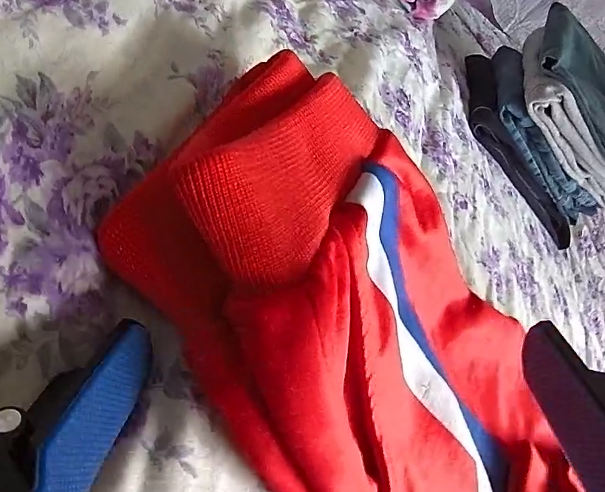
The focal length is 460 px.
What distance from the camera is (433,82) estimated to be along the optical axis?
0.414m

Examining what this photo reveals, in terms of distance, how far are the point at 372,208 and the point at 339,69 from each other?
146 millimetres

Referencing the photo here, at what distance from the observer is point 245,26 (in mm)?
208

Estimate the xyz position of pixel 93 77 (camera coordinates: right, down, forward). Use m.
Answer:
(-0.067, -0.051, 0.125)

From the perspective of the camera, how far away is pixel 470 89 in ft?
1.767

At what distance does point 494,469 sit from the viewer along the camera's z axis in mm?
211

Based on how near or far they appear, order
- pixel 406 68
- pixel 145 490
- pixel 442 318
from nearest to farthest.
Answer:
pixel 145 490 → pixel 442 318 → pixel 406 68

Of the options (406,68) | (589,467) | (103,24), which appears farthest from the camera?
(406,68)

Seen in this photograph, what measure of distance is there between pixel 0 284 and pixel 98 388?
0.033 m

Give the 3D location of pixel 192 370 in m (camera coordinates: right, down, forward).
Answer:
(-0.029, 0.032, 0.113)

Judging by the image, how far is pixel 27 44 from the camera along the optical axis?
0.352 feet

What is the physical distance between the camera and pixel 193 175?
0.095 metres

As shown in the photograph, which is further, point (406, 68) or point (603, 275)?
point (603, 275)

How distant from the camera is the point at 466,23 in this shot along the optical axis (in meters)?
0.695

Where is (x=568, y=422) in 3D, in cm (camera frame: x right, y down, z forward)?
(5.6, 4.0, 8.1)

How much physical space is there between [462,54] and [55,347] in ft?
2.233

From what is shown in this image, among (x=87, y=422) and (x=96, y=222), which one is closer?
(x=87, y=422)

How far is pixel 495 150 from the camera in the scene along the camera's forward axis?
0.500 meters

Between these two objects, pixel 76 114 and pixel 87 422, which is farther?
pixel 76 114

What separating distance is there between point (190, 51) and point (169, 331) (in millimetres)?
114

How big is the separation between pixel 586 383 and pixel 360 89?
214 millimetres

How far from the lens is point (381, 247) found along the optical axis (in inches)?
6.16

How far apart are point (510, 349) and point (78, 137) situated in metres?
0.264
